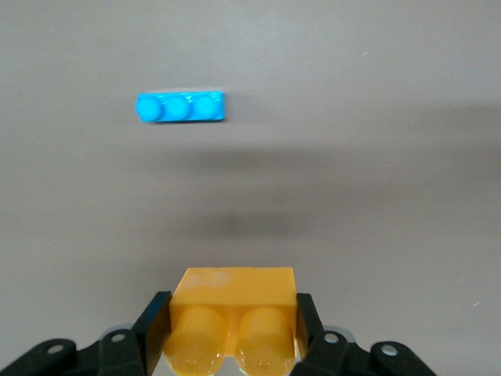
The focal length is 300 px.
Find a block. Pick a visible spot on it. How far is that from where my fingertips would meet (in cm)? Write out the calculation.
Where the fingertips would meet: pixel (233, 306), depth ≈ 16.4 cm
Block: pixel (197, 106), depth ≈ 33.3 cm
Forward = object depth − fingertip depth = 33.3 − 16.4 = 16.9 cm
Right of the fingertips ≈ -5.0 cm
Down from the fingertips ≈ -15.6 cm
Distance = √(forward² + right² + down²) = √(16.9² + (-5.0)² + (-15.6)²) = 23.5 cm
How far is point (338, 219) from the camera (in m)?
0.426
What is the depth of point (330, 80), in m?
0.370
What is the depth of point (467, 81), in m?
0.371
